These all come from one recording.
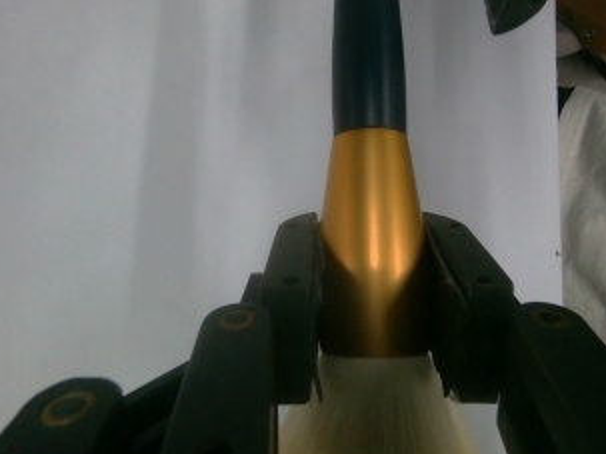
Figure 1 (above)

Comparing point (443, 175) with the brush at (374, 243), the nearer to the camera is the brush at (374, 243).
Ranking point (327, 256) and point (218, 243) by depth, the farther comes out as point (218, 243).
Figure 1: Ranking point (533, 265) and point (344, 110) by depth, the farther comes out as point (533, 265).
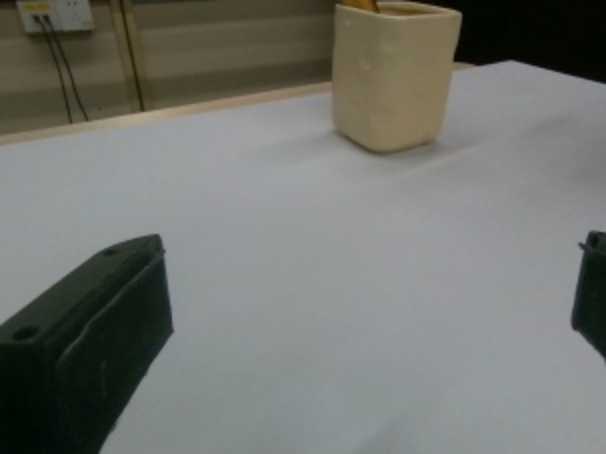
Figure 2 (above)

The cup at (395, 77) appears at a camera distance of three hundred twenty-three millimetres.
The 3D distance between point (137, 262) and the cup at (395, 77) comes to two hundred eighty-six millimetres.
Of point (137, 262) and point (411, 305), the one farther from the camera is point (411, 305).
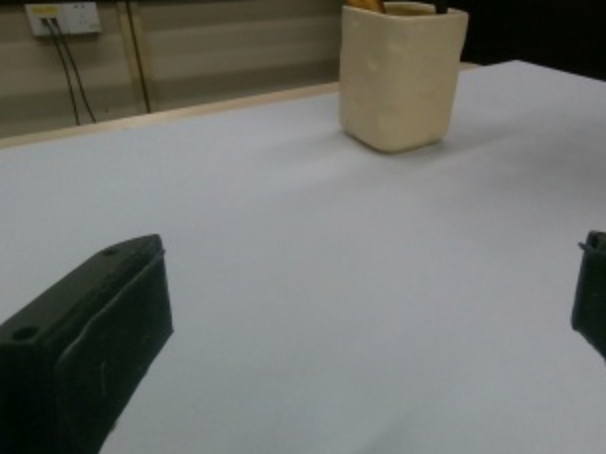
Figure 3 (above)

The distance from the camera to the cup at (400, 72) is three hundred twenty-three millimetres.
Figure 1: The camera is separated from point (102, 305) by one hundred sixty millimetres.
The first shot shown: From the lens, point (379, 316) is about seventy-six millimetres away.
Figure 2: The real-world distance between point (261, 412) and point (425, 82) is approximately two hundred seventy-three millimetres.
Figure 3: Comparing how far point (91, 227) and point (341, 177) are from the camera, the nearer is point (91, 227).
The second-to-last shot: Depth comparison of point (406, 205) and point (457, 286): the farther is point (406, 205).
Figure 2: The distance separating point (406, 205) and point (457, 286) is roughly eighty-five millimetres.
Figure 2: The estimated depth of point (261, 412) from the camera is one hundred seventy-one millimetres.
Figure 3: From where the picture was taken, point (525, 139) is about four hundred millimetres away.
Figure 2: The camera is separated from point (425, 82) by three hundred thirty-six millimetres.
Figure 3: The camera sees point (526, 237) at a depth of two hundred sixty-eight millimetres.
